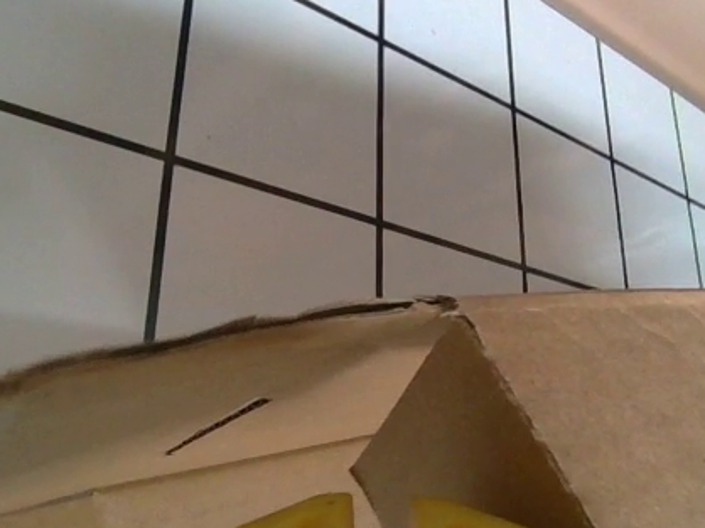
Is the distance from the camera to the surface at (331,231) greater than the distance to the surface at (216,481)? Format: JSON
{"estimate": true}

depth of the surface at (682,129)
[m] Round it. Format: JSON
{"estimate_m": 0.53}

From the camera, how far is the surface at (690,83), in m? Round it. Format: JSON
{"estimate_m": 0.56}

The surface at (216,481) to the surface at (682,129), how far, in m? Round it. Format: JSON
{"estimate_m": 0.47}

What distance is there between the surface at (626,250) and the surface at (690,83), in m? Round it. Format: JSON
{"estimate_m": 0.22}

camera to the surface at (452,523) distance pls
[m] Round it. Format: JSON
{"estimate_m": 0.08}

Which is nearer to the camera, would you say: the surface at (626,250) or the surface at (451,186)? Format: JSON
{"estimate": "surface at (451,186)"}

